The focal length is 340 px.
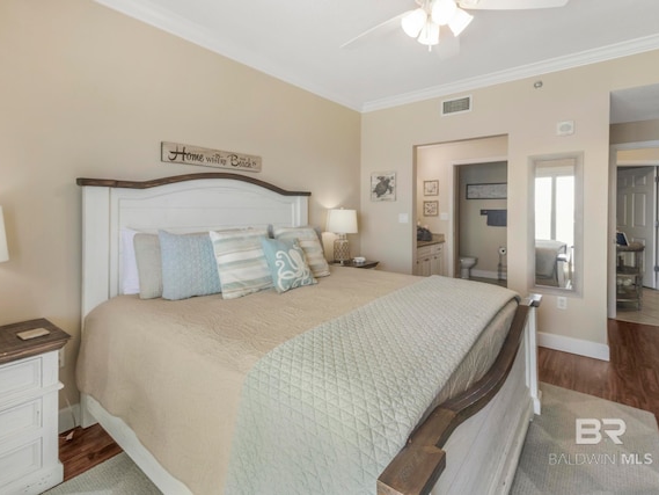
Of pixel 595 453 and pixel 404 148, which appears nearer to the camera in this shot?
pixel 595 453

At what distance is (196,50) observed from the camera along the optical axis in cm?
252

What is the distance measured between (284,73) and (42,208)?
2252 mm

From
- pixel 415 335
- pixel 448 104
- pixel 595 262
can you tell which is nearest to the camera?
pixel 415 335

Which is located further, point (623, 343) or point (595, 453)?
point (623, 343)

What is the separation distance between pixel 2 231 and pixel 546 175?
3957mm

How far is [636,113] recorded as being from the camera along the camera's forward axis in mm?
3588

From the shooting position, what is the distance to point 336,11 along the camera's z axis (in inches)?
89.3

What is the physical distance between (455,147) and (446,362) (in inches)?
207

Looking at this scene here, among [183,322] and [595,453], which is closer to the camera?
[183,322]

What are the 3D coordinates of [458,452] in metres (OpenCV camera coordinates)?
(0.38, 0.61, 1.04)

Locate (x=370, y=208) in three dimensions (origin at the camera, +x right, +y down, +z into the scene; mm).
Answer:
(504, -495, 4359)

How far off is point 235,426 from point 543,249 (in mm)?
3331

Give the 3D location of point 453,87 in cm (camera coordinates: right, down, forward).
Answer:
(128, -166, 362)

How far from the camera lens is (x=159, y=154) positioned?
2.34 metres

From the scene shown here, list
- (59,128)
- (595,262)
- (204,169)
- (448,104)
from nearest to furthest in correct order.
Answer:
(59,128) < (204,169) < (595,262) < (448,104)

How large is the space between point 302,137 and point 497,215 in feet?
15.1

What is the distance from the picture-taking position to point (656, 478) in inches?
66.6

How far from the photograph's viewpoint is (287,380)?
1007 millimetres

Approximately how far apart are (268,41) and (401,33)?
1.02 meters

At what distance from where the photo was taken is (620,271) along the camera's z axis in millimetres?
4570

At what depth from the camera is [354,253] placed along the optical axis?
4.31m

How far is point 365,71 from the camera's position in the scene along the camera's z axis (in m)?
3.25
